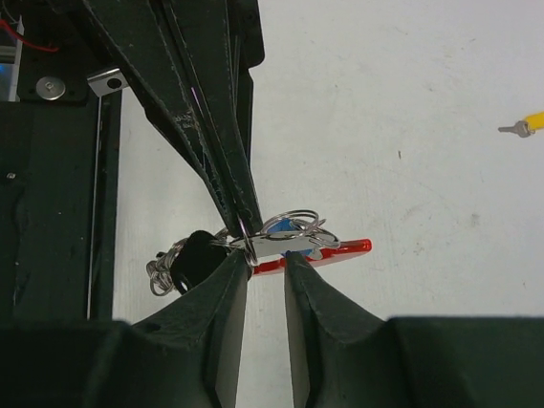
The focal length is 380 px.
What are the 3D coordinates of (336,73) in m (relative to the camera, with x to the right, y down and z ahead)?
(0.087, -0.178, 0.515)

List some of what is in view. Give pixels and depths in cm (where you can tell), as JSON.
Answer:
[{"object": "keyring", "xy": [298, 231]}, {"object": "table", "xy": [428, 61], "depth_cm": 55.7}, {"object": "yellow key", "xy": [532, 122], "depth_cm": 55.3}]

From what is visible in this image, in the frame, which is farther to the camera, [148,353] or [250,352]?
[250,352]

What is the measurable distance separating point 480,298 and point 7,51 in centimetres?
62.5

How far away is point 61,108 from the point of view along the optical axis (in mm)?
420

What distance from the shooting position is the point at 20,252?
366 mm

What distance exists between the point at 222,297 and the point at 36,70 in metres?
0.446

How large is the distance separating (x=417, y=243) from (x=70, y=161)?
41.1cm

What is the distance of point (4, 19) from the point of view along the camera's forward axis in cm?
43.0

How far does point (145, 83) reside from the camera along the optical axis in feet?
0.390

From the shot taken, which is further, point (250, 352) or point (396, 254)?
point (396, 254)

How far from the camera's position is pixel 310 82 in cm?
50.1

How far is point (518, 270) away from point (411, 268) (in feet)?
0.506

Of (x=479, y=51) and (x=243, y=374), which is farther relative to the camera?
(x=479, y=51)

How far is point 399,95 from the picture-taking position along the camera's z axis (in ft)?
1.724

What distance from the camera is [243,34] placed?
161 mm

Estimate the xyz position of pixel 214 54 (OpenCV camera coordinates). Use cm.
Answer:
(-1.8, -4.7, 12.0)

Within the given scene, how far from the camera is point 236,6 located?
5.92 inches
